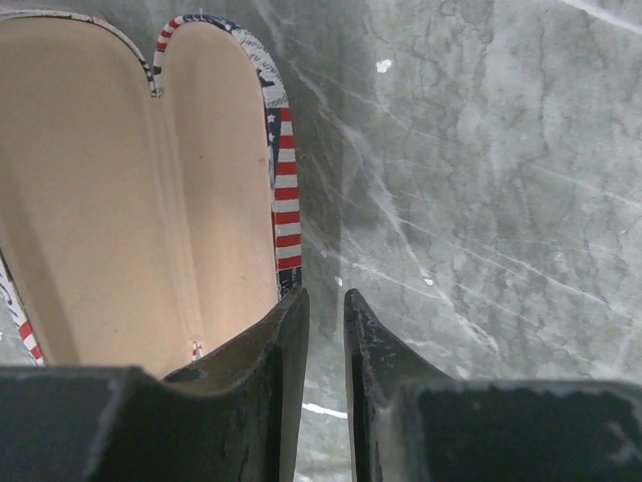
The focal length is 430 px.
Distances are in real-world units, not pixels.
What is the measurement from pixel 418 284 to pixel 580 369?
0.069m

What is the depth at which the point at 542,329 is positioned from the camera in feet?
0.514

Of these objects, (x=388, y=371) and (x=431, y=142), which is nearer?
(x=388, y=371)

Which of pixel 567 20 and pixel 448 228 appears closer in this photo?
pixel 567 20

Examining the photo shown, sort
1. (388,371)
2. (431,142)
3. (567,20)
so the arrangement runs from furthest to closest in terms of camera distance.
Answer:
1. (431,142)
2. (567,20)
3. (388,371)

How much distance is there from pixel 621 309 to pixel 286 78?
0.459 feet

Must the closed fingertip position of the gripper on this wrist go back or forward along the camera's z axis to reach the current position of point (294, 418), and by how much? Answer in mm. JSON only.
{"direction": "back", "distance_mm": 33}

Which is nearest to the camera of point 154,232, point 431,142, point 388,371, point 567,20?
point 388,371

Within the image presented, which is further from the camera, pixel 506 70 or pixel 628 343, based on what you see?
pixel 628 343

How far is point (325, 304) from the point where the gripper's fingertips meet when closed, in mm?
40

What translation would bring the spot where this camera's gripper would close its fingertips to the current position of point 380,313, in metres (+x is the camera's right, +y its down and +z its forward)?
(0.023, 0.012, 0.030)

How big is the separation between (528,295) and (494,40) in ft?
0.286

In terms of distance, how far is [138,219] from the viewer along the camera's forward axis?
171 millimetres

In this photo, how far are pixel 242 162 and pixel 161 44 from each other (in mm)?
45

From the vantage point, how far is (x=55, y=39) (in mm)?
126

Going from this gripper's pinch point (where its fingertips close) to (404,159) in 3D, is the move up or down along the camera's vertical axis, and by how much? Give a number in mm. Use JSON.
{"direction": "up", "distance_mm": 46}

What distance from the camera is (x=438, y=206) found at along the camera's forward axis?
0.150 m

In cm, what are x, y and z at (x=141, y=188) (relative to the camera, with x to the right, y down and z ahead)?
(-6.8, -2.0, 16.8)

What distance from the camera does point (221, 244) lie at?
0.183 m

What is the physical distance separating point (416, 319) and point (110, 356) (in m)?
0.127

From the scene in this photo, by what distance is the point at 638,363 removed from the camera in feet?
0.489

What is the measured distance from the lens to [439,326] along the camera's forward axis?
0.564 feet

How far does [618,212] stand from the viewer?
13.0 centimetres

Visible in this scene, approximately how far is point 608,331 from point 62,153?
0.194m

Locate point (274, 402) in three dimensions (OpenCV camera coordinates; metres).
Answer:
(-0.009, 0.031, 0.083)

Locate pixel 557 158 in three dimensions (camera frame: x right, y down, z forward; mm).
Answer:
(73, -25, 129)

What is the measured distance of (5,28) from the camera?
11.6 cm
